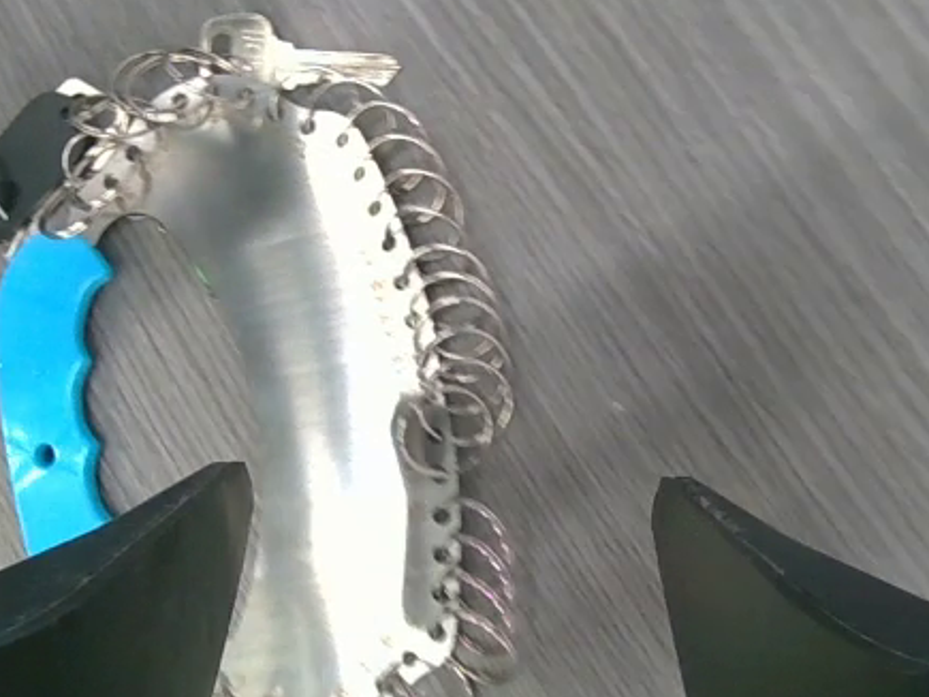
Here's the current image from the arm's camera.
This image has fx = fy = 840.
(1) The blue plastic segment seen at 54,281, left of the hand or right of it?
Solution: The blue plastic segment seen at 54,281 is positioned to the gripper's left.
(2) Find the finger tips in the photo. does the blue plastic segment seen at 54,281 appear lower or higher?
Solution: In the photo, the blue plastic segment seen at 54,281 appears higher than the finger tips.
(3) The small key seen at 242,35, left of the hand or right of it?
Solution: The small key seen at 242,35 is positioned to the gripper's left.
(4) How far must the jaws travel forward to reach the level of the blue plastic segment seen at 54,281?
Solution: Along where the gripper points, the separation between its tips and the blue plastic segment seen at 54,281 is 8 centimeters.
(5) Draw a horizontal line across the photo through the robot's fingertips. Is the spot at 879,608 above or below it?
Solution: In the photo, the spot at 879,608 is below the robot's fingertips.
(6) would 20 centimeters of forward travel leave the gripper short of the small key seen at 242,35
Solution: nope
